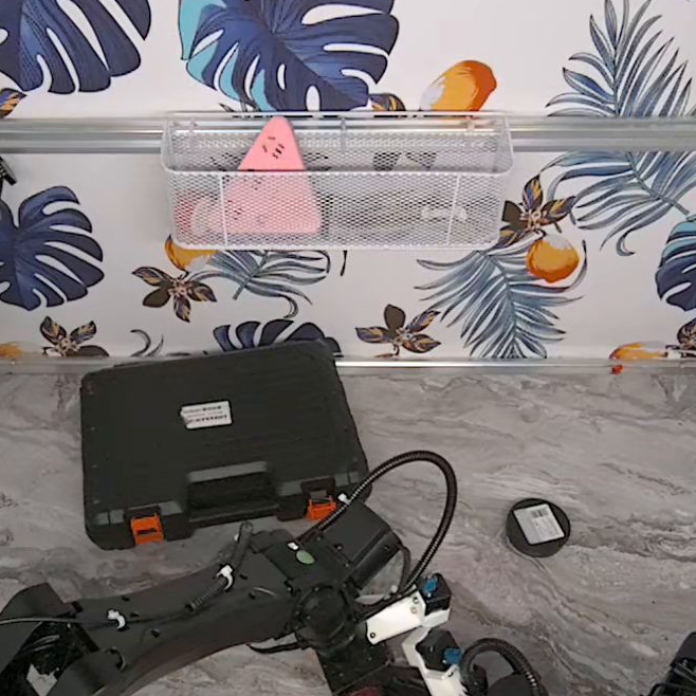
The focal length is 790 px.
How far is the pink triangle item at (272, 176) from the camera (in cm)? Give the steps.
Actual size ≈ 13.1 cm
Edges: (272, 118), (272, 235)
Size in the image = 235 − 118 = 117 px
Depth = focal length × actual size / size in the image = 790 × 13.1 / 117 = 88.5 cm
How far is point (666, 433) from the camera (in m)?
1.17
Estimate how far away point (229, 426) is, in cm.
105.9
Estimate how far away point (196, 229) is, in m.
0.93
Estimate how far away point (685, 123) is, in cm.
95.9
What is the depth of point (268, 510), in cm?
101.2
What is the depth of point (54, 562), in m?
1.02
